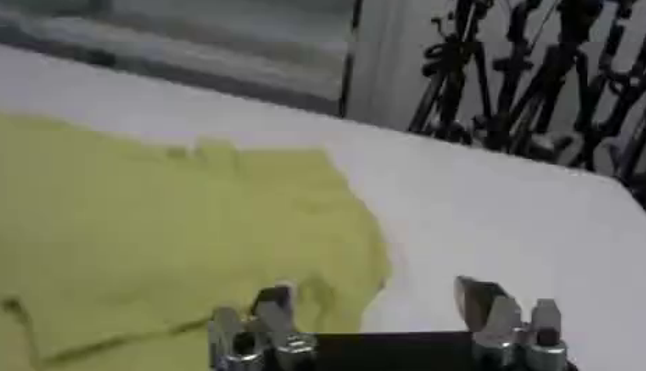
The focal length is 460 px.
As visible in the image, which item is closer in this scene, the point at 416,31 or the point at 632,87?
the point at 632,87

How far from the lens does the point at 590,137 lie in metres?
1.253

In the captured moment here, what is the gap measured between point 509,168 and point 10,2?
1352 mm

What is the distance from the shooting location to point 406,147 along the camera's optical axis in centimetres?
64.2

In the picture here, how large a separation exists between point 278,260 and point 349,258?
58mm

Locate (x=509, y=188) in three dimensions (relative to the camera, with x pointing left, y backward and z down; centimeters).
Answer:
(-23.8, -56.6, 0.4)

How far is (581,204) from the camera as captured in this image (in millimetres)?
552

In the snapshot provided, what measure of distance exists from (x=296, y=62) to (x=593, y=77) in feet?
2.727

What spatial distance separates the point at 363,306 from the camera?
33.4cm

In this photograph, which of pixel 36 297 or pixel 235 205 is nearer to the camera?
pixel 36 297

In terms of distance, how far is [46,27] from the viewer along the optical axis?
1.306m

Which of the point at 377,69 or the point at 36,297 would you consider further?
the point at 377,69

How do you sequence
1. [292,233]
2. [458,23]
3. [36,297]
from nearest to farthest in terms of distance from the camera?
1. [36,297]
2. [292,233]
3. [458,23]

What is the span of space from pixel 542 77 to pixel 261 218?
1.010 m

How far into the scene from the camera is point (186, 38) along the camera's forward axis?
1.381m

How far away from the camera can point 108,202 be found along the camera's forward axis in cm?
41.8

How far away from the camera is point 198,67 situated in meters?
1.221

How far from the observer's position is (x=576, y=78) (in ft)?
4.276

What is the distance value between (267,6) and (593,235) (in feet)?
4.156

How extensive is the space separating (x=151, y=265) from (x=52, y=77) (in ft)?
1.636

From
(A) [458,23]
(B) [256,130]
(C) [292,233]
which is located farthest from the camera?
(A) [458,23]

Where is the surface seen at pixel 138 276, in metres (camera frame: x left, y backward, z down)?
(0.126, -0.331, 0.063)

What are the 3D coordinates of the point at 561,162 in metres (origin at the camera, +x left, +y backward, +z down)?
(-0.697, -1.285, -0.068)
